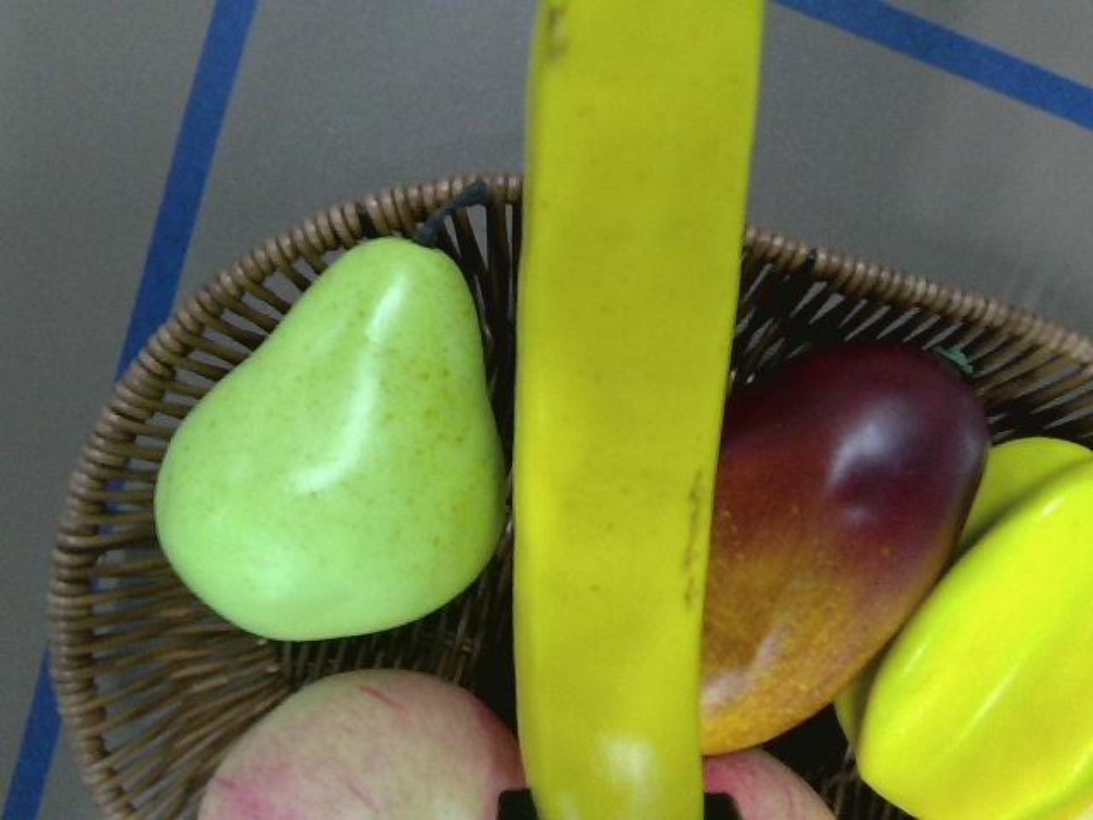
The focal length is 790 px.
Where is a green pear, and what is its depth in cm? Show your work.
Pixel: (332, 482)
Endpoints: (219, 612), (480, 339)
Size in pixels = sqrt((480 - 219)**2 + (612 - 339)**2) = 378 px
Real size ~ 8.0 cm
Distance from the camera = focal length * real size / size in pixels = 790 * 8.0 / 378 = 16.7 cm
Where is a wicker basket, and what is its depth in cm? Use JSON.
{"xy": [161, 682], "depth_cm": 21.8}
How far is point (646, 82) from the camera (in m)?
0.13
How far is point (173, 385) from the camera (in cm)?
19.0
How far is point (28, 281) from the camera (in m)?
0.22
